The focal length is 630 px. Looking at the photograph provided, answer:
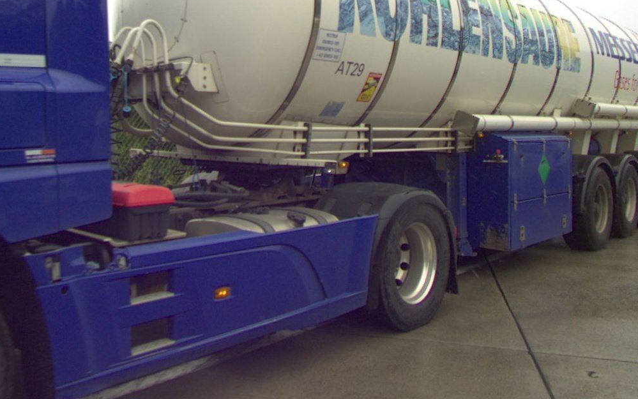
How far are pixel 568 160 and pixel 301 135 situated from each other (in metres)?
4.24

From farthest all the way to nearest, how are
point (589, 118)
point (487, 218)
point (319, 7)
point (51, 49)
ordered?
point (589, 118)
point (487, 218)
point (319, 7)
point (51, 49)

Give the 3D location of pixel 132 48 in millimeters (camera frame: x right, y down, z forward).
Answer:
(-1339, -1035, 4367)

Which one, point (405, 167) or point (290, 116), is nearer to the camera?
point (290, 116)

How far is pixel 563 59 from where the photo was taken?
7704mm

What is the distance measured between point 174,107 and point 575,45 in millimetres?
5665

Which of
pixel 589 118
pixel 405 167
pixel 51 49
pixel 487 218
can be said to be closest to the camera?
pixel 51 49

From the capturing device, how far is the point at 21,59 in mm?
2477

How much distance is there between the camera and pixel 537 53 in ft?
23.3

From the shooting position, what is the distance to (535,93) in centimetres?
744

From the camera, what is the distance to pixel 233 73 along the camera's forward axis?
422cm

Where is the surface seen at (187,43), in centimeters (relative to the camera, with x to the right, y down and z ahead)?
(-90, -103, 424)

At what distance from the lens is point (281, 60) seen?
4169 mm

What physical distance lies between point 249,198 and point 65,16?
7.53ft

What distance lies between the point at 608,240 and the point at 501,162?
277cm

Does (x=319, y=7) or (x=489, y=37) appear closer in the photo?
(x=319, y=7)

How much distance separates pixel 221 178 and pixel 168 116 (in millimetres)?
1609

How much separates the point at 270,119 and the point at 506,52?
3.01 metres

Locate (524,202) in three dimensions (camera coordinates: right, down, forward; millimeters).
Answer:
(2016, 4, 6751)

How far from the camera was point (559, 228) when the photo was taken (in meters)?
7.56

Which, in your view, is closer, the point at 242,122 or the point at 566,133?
the point at 242,122

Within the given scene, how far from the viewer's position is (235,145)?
4.42 m

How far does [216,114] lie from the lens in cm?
442
